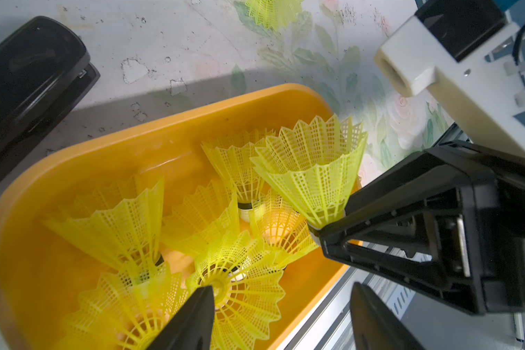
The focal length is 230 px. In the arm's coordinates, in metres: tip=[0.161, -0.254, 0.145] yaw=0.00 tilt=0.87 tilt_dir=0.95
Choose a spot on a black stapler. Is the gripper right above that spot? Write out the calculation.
Black stapler: pixel (22, 96)
Where the gripper would land: (210, 252)
Error right in the image ≈ -0.110 m
Error up in the image ≈ 0.087 m
Image right, in the arm's axes = (cos(yaw), sin(yaw)) = (cos(0.00), sin(0.00)) = (1.000, 0.000)
Image up, in the arm's axes = (-sin(yaw), cos(yaw)) = (0.000, 1.000)
Move = error right × image right + error up × image up = -0.110 × (1.000, 0.000) + 0.087 × (0.000, 1.000) = (-0.110, 0.087) m
New position = tip + move = (0.161, -0.254) + (-0.110, 0.087) = (0.051, -0.167) m
Distance to move = √((-0.110)² + 0.087²) = 0.140 m
Lined up (within 0.02 m)? 0.140 ≥ 0.02, so no
